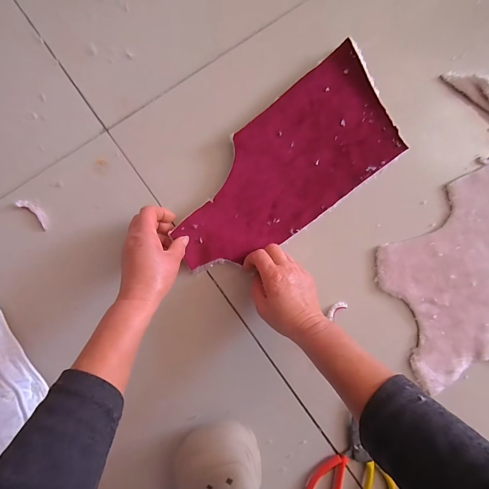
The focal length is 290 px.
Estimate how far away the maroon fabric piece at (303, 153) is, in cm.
39.1
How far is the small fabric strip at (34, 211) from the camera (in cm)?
37.3
